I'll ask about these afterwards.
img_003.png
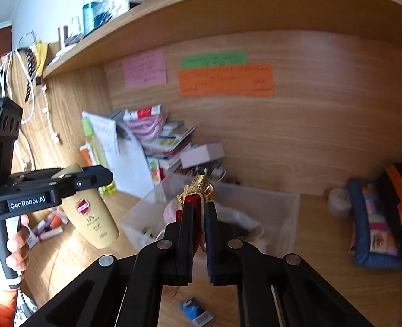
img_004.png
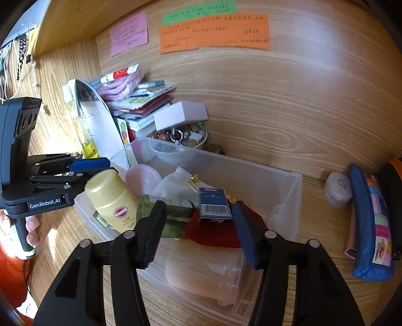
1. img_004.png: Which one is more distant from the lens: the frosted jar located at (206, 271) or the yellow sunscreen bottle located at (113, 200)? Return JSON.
{"value": "yellow sunscreen bottle"}
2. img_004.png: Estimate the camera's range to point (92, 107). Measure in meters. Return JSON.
{"value_m": 0.254}
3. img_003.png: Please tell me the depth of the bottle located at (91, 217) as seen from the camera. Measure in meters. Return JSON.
{"value_m": 0.152}
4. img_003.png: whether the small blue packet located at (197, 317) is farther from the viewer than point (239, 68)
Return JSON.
{"value": false}
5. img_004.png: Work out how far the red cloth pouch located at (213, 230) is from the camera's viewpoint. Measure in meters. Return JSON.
{"value_m": 0.117}
